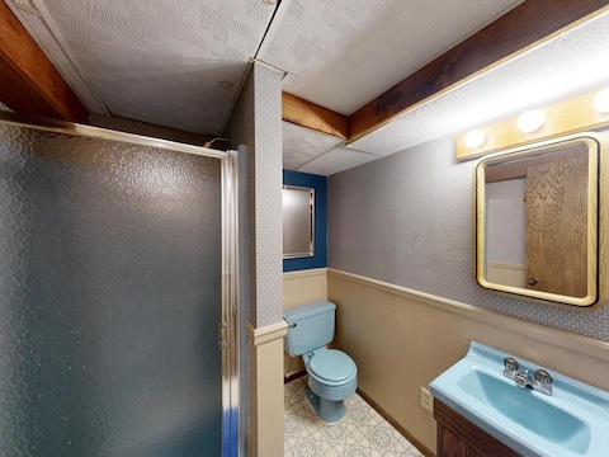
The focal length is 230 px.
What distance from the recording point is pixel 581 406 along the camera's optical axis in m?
0.74

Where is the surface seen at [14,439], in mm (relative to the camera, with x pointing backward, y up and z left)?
(-854, -697, 936)

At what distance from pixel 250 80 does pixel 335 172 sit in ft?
3.90

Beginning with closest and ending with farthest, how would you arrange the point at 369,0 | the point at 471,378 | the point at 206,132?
the point at 369,0, the point at 471,378, the point at 206,132

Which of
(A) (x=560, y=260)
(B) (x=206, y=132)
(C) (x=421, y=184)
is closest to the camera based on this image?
(A) (x=560, y=260)

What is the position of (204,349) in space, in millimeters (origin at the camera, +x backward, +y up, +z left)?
(-1108, -564, 440)

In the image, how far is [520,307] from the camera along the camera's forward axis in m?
0.92

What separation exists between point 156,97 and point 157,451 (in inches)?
65.1

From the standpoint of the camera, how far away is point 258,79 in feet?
3.15

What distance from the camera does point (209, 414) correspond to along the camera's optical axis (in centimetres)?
112

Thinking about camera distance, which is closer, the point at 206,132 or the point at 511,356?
the point at 511,356

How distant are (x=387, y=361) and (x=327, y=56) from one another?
186 cm

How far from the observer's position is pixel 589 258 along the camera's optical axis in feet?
2.41

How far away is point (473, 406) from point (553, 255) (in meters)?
0.69

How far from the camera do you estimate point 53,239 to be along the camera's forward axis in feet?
2.84

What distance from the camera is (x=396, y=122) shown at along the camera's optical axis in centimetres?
108

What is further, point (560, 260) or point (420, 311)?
point (420, 311)

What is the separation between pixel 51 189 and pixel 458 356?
1.91 meters

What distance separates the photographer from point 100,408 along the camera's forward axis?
959 mm

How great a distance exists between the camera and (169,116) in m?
1.47

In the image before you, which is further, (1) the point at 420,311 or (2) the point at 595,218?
(1) the point at 420,311

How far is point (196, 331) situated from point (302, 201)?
1.37 meters

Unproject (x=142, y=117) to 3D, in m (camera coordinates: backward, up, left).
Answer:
(-1.51, 0.69, 0.96)
